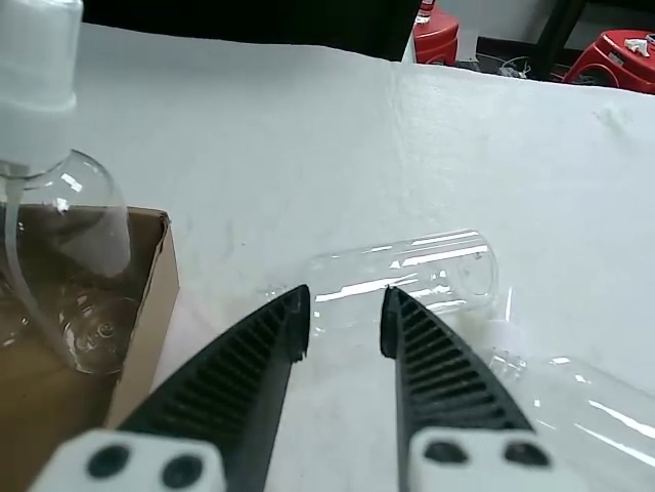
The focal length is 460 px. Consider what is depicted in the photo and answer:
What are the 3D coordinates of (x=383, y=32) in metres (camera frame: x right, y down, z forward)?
(0.049, -0.234, 0.507)

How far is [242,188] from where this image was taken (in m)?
0.280

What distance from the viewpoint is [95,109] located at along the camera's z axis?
0.311 m

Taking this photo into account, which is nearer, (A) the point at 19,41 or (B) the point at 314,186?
(A) the point at 19,41

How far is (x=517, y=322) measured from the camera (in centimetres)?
24.2

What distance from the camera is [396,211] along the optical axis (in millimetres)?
283

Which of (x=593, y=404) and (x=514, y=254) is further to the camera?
(x=514, y=254)

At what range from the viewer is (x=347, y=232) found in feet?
0.877

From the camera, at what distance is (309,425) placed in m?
0.197

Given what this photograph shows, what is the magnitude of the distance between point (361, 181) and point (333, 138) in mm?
46

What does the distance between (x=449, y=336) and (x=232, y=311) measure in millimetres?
137

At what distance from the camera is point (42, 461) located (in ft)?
0.572

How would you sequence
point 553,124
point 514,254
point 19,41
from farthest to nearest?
1. point 553,124
2. point 514,254
3. point 19,41

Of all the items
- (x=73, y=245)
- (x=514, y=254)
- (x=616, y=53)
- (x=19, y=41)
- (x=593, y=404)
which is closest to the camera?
(x=19, y=41)

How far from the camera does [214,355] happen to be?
104 millimetres

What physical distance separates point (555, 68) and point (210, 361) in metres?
1.977

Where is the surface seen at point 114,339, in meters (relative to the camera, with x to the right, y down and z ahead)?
(-0.099, 0.041, 0.206)

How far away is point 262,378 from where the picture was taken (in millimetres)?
99

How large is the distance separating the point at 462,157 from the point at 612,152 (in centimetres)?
12.7

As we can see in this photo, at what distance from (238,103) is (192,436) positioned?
29.3 cm

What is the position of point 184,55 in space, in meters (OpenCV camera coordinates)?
(-0.121, -0.150, 0.365)

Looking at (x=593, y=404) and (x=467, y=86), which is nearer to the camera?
(x=593, y=404)
